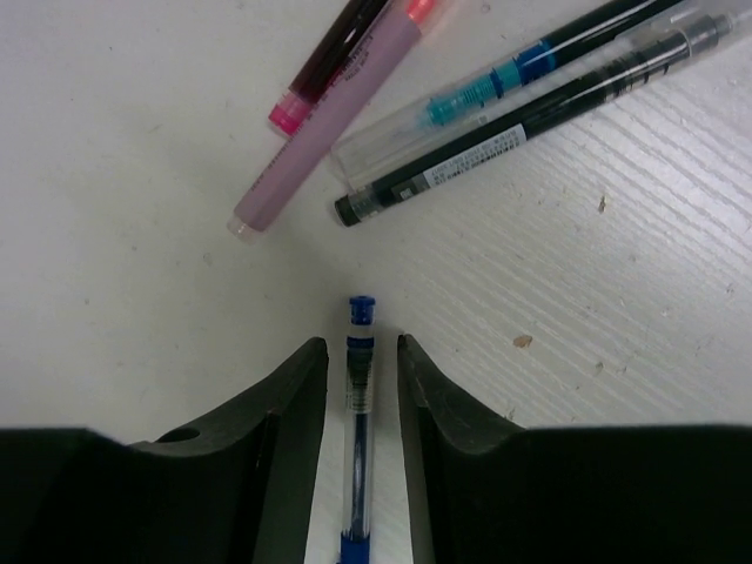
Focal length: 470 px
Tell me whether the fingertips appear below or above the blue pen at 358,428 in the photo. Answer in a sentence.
The fingertips appear above the blue pen at 358,428 in the photo.

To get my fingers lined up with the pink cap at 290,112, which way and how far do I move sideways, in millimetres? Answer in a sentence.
The arm's lateral step to align the jaws with the pink cap at 290,112 is 21 mm to the left.

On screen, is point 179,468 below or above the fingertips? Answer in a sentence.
Point 179,468 appears below the fingertips in the picture.

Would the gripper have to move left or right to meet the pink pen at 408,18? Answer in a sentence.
Measured against the claw, the pink pen at 408,18 lies right.

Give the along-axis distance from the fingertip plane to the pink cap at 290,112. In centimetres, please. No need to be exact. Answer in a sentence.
Measured along the approach axis, the fingertips are short of the pink cap at 290,112 by 5 cm.

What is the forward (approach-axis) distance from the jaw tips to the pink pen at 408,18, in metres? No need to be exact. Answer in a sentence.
Only counting the approach direction, the pink pen at 408,18 is forward of the fingertip plane by 0.06 m.

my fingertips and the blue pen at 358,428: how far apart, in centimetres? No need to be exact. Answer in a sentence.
The straight-line distance between the gripper tips and the blue pen at 358,428 is 3 cm.

